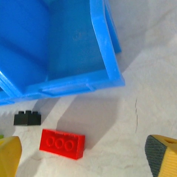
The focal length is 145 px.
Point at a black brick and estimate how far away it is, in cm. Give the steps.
Position in the image: (27, 118)
Edge pixels: (14, 117), (41, 117)
Apparent size = 41 - 14 = 27 px
True size ≈ 4.3 cm
Distance from the camera = focal length × true size / apparent size = 145 × 4.3 / 27 = 23.1 cm
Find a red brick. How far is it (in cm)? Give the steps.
Position in the image: (62, 143)
Edge pixels: (40, 140), (84, 148)
Apparent size = √((84 - 40)² + (148 - 140)²) = 45 px
True size ≈ 6.6 cm
Distance from the camera = focal length × true size / apparent size = 145 × 6.6 / 45 = 21.3 cm
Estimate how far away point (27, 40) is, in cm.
23.3
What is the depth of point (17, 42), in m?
0.213
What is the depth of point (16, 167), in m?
0.089
